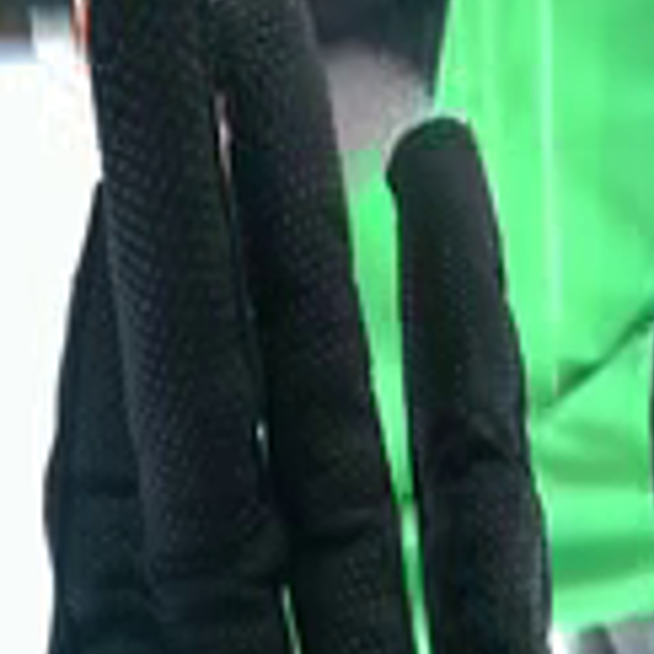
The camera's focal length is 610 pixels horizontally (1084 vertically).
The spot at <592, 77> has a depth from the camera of 4.5 ft.
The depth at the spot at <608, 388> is 5.0 ft.
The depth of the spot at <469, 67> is 4.6 ft.
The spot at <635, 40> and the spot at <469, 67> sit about 1.1 ft from each other.
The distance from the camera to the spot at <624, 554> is 5.2 ft.
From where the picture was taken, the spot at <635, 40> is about 4.4 ft away.
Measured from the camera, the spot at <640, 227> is 4.7 ft away.
